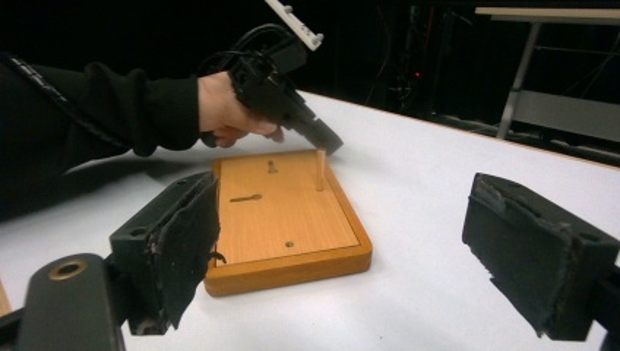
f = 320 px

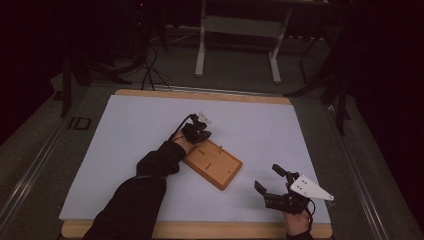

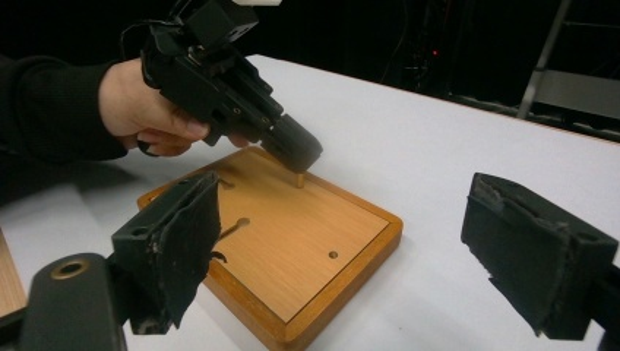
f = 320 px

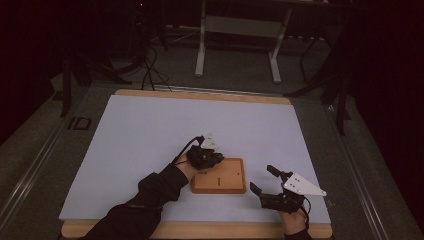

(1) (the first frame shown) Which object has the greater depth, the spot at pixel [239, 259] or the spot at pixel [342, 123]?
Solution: spot at pixel [342, 123]
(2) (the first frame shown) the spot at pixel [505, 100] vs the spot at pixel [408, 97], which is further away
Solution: spot at pixel [408, 97]
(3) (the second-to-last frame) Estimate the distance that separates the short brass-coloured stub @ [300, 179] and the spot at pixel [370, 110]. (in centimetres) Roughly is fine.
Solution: 23
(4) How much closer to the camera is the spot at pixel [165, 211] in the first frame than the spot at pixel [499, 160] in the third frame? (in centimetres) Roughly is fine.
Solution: 26
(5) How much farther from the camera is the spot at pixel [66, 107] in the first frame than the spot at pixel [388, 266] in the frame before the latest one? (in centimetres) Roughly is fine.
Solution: 5
